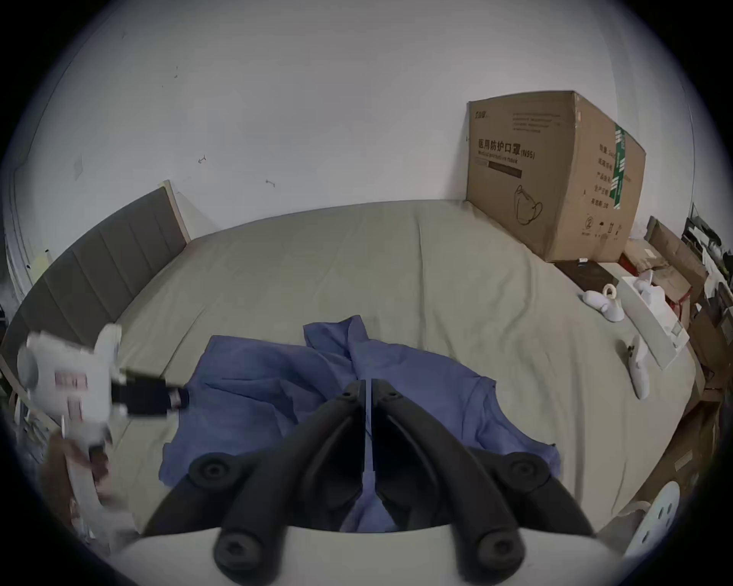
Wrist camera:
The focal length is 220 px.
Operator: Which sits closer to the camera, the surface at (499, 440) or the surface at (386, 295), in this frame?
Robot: the surface at (499, 440)
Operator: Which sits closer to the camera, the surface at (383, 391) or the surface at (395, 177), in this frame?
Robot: the surface at (383, 391)
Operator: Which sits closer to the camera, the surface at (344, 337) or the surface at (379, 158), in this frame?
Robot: the surface at (344, 337)
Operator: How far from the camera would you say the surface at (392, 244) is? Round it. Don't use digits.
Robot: twenty-three inches
